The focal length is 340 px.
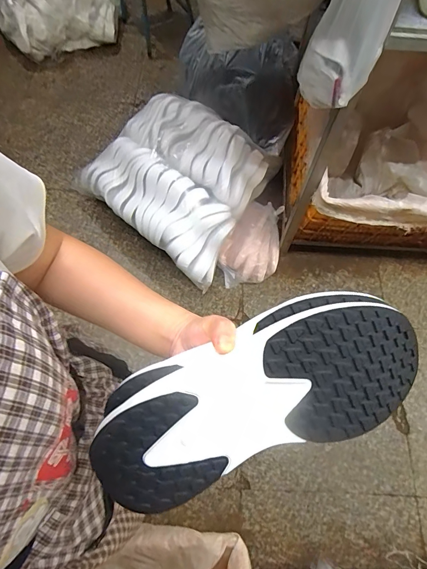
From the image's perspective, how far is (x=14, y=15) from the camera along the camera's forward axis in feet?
6.685

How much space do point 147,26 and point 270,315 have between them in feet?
8.837

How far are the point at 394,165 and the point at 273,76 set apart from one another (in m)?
0.623

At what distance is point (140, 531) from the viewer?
734mm

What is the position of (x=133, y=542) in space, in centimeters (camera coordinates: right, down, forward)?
(-17.0, 55.1, 72.1)

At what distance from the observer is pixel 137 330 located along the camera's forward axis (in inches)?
14.59

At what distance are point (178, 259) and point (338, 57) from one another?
2.656 feet

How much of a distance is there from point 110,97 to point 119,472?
7.225ft

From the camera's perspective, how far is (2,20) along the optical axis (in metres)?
2.080

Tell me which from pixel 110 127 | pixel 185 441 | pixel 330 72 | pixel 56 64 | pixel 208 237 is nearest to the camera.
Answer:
pixel 185 441

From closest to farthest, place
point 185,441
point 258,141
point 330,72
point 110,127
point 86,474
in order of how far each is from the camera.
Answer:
point 185,441
point 86,474
point 330,72
point 258,141
point 110,127

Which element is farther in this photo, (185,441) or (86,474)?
(86,474)

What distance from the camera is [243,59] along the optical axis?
137.0 cm

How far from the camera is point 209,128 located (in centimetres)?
137.8

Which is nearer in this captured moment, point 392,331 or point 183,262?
point 392,331

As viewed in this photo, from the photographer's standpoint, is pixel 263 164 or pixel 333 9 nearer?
pixel 333 9

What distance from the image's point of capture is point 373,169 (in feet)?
4.581

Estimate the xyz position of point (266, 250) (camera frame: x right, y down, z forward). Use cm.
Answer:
(22.7, -14.4, 144.1)

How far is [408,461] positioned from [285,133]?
4.591ft

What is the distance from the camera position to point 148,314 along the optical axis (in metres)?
0.371

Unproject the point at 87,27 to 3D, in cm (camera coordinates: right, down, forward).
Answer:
(-76.3, -155.2, 204.5)

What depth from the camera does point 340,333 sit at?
26.2 cm

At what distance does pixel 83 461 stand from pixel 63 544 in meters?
0.084
